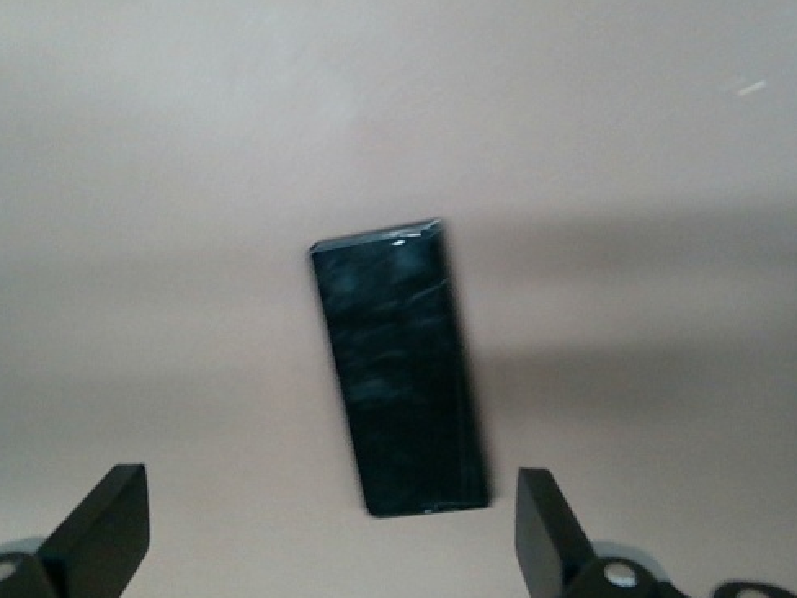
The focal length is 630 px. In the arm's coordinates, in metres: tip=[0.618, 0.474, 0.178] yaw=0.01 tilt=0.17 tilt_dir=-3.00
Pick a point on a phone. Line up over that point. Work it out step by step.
Phone: at (384, 283)
Spot straight below the gripper: (410, 321)
Gap right in the image ≈ -0.014 m
Gap up in the image ≈ 0.020 m
Image right, in the arm's axes = (cos(yaw), sin(yaw)) = (cos(0.01), sin(0.01)) = (1.000, 0.010)
Image up, in the arm's axes = (-sin(yaw), cos(yaw)) = (-0.010, 1.000)
Move = gap right · image right + gap up · image up = -0.014 · (1.000, 0.010) + 0.020 · (-0.010, 1.000) = (-0.014, 0.020) m
Goal = tip + move = (0.618, 0.474) + (-0.014, 0.020) = (0.604, 0.494) m
Length of the move = √((-0.014)² + 0.020²) = 0.024 m
Lined up to begin with (within 0.02 m)? 0.024 ≥ 0.02, so no
